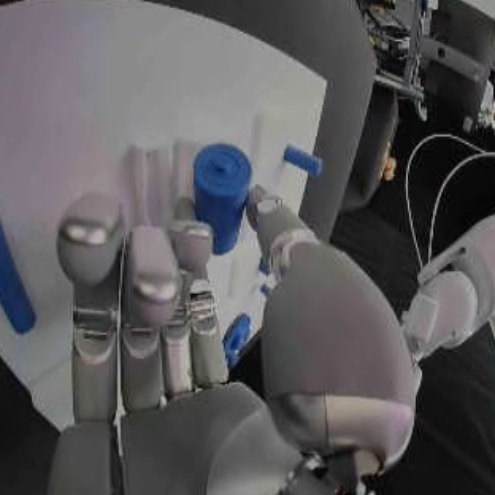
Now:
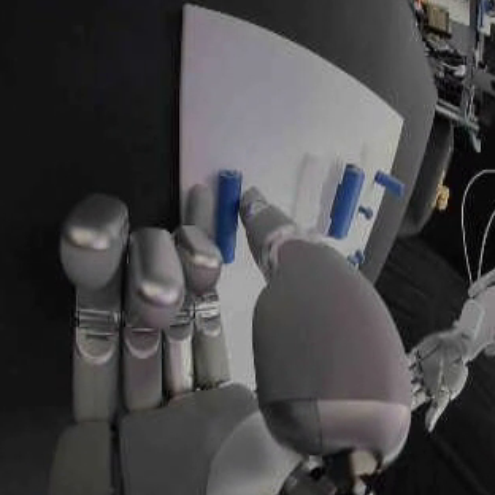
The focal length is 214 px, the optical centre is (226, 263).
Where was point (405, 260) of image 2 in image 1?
[353, 232]
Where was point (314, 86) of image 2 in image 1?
[123, 43]
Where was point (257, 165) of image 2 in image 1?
[37, 193]
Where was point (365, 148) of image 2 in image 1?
[260, 118]
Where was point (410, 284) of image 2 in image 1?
[359, 255]
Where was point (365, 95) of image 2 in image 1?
[247, 44]
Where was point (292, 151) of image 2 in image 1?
[98, 151]
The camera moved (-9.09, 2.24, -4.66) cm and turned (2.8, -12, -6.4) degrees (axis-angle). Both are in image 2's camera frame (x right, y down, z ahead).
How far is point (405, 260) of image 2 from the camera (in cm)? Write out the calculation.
Same point in image 1: (353, 232)
Lens distortion: too large to triangulate
Depth ≈ 170.0 cm
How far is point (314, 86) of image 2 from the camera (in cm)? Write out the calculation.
Same point in image 1: (123, 43)
Lens distortion: too large to triangulate
Depth ≈ 13.4 cm
